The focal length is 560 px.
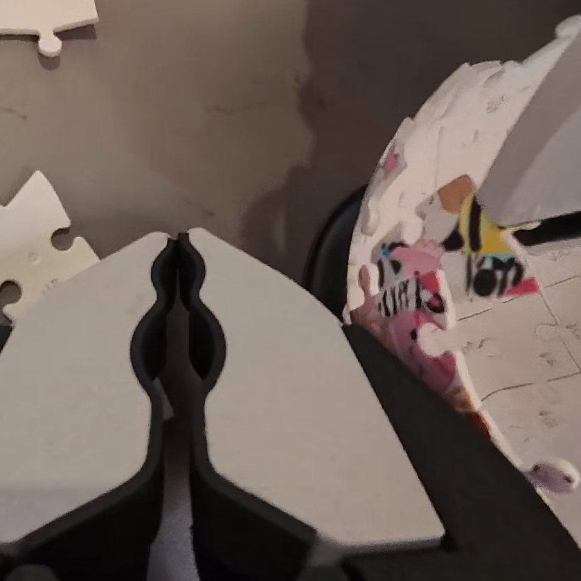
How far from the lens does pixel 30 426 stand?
7.1 centimetres

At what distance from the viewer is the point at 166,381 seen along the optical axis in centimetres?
14.1

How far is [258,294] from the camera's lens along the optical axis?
0.104m

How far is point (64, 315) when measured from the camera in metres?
0.092

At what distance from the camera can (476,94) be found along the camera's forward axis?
0.123m

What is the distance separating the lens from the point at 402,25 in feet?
0.668
